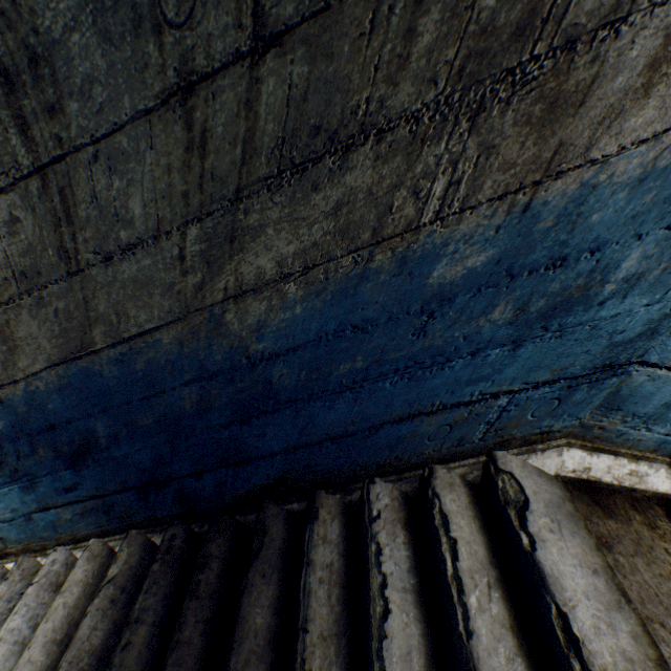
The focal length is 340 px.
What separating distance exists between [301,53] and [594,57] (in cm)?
68

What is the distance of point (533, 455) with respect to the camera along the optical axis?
154 centimetres

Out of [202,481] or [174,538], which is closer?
[202,481]

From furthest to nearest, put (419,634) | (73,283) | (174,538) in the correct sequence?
(174,538)
(419,634)
(73,283)

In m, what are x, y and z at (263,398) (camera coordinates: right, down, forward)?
(-0.30, 0.27, 1.41)

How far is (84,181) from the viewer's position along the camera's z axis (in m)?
0.94

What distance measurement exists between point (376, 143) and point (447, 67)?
0.22 metres

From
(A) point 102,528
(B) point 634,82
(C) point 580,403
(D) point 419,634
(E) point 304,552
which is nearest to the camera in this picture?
(B) point 634,82

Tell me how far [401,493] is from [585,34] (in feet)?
5.70

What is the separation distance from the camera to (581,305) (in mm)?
1138

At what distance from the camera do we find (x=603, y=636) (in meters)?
1.02

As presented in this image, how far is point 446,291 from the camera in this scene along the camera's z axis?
112cm

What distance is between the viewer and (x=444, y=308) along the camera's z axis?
1155 millimetres

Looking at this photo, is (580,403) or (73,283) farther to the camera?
(580,403)

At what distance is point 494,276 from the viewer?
1.08 m

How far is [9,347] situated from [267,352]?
39.1 inches

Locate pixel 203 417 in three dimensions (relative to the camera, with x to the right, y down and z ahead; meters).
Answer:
(-0.58, 0.36, 1.49)

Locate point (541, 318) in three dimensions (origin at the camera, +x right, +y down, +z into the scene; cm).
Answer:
(72, -6, 117)

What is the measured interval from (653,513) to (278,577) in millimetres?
1720

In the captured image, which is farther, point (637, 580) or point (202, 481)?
point (202, 481)

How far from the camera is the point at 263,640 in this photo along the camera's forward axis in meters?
1.37

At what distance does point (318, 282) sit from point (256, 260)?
21 cm

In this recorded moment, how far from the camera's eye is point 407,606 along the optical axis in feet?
4.19
